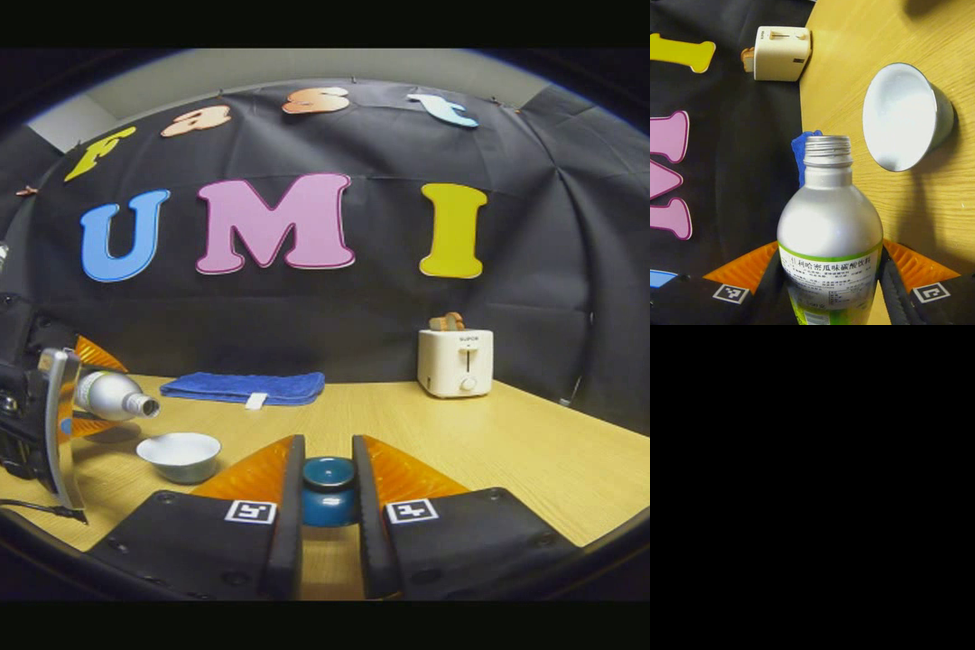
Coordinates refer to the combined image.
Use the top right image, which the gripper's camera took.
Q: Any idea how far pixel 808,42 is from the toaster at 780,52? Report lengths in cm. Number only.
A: 7.9
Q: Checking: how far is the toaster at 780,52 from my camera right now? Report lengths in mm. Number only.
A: 430
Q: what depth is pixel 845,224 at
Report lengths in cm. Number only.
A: 9.1
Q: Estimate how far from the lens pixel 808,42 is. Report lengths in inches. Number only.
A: 17.1
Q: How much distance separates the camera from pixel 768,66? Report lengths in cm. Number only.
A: 47.9
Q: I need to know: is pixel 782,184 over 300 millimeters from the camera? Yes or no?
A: Yes
